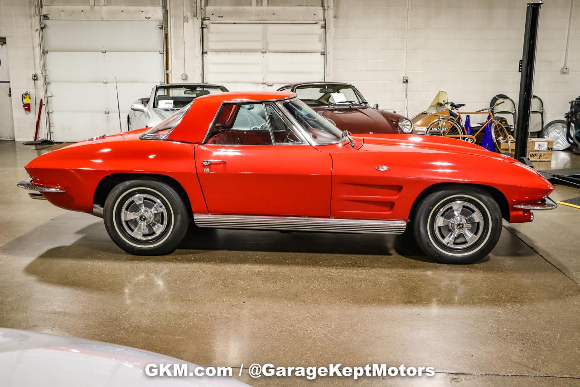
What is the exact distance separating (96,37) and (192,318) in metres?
12.0

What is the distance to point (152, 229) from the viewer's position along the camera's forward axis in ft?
13.9

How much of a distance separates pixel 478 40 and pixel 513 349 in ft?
38.2

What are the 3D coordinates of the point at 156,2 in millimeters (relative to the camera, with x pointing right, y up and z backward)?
(-3482, 4973, -13016)

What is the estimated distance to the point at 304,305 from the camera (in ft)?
11.0

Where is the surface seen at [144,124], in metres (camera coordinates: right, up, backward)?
(-2.36, 1.12, -8.11)

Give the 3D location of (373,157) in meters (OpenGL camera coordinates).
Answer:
(0.67, 0.29, -4.05)

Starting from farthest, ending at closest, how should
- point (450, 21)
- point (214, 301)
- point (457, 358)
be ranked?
point (450, 21), point (214, 301), point (457, 358)

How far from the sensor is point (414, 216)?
4.10 metres

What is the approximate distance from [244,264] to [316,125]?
1351 mm

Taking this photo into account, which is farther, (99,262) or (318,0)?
(318,0)

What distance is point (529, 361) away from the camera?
8.80 feet

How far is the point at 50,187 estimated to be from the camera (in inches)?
168

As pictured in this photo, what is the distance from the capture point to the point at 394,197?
159 inches

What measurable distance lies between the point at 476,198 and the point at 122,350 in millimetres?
3143

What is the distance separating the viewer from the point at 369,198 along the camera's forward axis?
4043 millimetres

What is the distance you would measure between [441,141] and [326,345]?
2601 mm

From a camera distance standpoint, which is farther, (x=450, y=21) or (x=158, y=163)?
(x=450, y=21)

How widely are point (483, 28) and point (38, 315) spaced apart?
1262cm

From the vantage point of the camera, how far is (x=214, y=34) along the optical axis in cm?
1307

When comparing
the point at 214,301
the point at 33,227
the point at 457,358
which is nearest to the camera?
the point at 457,358

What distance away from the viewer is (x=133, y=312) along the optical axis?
323cm

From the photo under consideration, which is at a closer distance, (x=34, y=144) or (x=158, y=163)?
(x=158, y=163)
